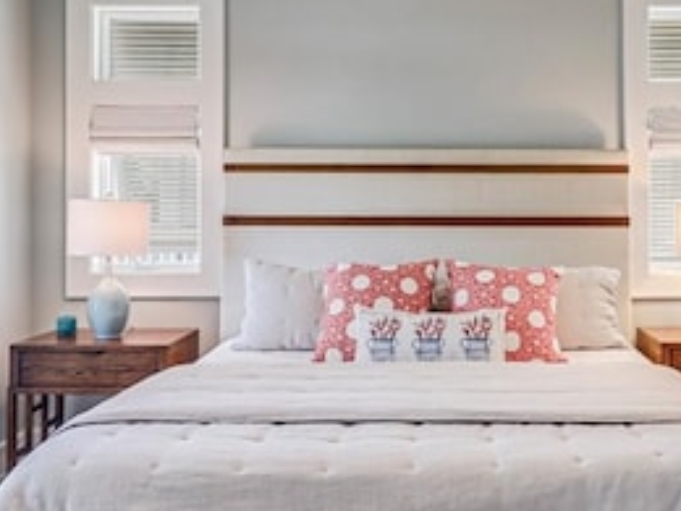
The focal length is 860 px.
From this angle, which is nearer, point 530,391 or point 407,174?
point 530,391

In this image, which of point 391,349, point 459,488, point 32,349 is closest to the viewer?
point 459,488

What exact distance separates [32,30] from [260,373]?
241 centimetres

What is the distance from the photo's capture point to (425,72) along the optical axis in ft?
13.8

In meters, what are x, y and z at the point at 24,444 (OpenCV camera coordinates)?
(-1.42, 0.86, 4.24)

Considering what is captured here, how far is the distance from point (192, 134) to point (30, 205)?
87 centimetres

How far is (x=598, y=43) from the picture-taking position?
13.4 ft

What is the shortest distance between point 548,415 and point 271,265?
1.82m

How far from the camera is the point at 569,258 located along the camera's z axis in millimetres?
4039

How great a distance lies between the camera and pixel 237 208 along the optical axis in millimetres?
4263

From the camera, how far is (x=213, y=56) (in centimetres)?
431

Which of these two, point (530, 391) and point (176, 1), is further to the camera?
point (176, 1)

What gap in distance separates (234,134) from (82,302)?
3.62 ft

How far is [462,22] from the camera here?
164 inches

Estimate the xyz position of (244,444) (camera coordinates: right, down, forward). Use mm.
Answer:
(-229, 469, 2240)

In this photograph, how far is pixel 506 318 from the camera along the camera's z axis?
338cm

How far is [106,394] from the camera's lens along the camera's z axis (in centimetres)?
393

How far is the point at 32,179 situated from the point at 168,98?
0.78 metres

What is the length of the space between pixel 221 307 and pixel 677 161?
2364 millimetres

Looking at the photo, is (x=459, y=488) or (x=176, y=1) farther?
(x=176, y=1)

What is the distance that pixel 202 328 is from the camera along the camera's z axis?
4400mm

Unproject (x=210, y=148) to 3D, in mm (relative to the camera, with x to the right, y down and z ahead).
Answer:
(-616, -531, 4330)

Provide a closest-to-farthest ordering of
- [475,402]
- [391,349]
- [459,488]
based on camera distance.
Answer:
[459,488]
[475,402]
[391,349]
